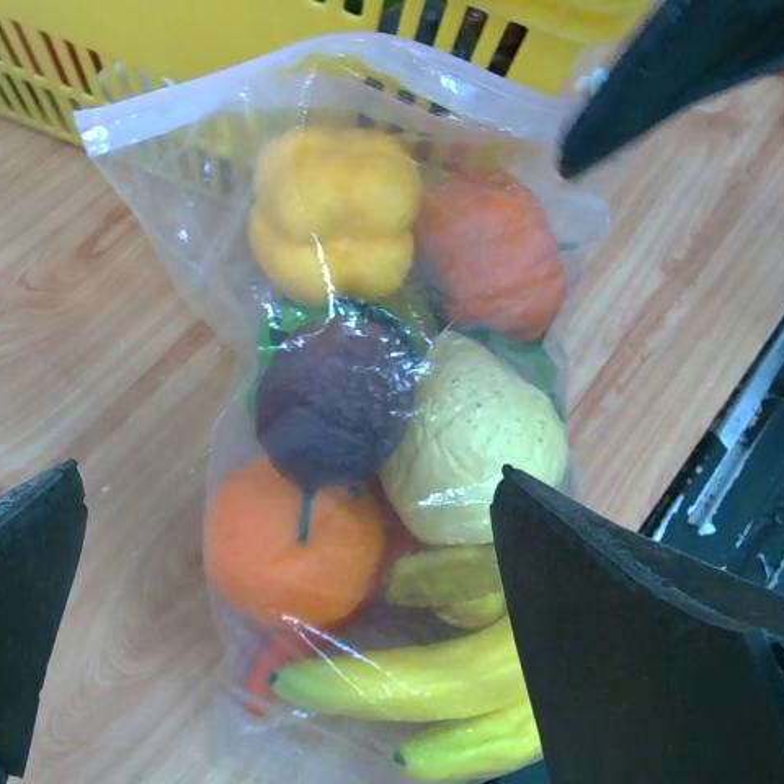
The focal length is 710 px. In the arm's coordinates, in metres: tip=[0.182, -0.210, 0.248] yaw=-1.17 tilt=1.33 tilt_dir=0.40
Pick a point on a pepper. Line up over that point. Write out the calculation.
Pepper: pixel (337, 178)
Going straight down, the gripper lands at: (285, 592)
Error right in the picture ~ 0.016 m
Error up in the picture ~ 0.140 m
Picture right, in the arm's axes = (cos(yaw), sin(yaw)) = (cos(-1.17), sin(-1.17)) = (0.390, -0.921)
Picture up, in the arm's axes = (-sin(yaw), cos(yaw)) = (0.921, 0.390)
Move = error right * picture right + error up * picture up = 0.016 * (0.390, -0.921) + 0.140 * (0.921, 0.390) = (0.135, 0.040) m
Target = tip + move = (0.182, -0.210) + (0.135, 0.040) = (0.317, -0.170) m
Distance to move = sqrt(0.135**2 + 0.040**2) = 0.141 m
Lined up before moving (within 0.02 m)? 0.141 >= 0.02, so no
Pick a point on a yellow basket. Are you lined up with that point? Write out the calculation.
Yellow basket: pixel (35, 57)
Going straight down, the gripper lands at: (285, 592)
Error right in the picture ~ -0.148 m
Error up in the picture ~ 0.297 m
Picture right, in the arm's axes = (cos(yaw), sin(yaw)) = (cos(-1.17), sin(-1.17)) = (0.390, -0.921)
Picture up, in the arm's axes = (-sin(yaw), cos(yaw)) = (0.921, 0.390)
Move = error right * picture right + error up * picture up = -0.148 * (0.390, -0.921) + 0.297 * (0.921, 0.390) = (0.216, 0.252) m
Target = tip + move = (0.182, -0.210) + (0.216, 0.252) = (0.398, 0.042) m
Distance to move = sqrt(0.216**2 + 0.252**2) = 0.332 m
Lined up (within 0.02 m)? 0.332 >= 0.02, so no
